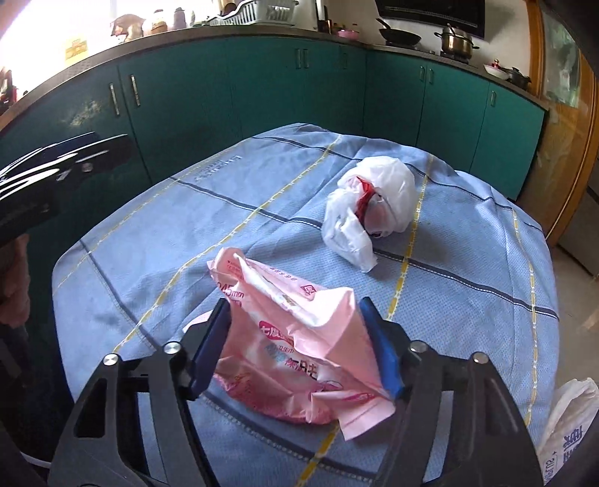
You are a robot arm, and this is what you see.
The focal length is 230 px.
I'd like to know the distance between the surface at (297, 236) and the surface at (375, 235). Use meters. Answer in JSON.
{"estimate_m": 0.068}

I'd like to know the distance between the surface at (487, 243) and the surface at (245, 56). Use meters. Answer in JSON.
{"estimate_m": 0.836}

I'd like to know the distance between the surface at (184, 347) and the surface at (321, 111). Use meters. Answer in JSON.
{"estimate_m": 1.234}

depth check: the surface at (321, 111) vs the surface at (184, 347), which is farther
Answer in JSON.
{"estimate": "surface at (321, 111)"}

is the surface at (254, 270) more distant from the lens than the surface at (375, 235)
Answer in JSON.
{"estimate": false}

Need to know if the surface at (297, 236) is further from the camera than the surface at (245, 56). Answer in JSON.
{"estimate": false}

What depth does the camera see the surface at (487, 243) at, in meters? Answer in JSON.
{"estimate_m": 0.187}

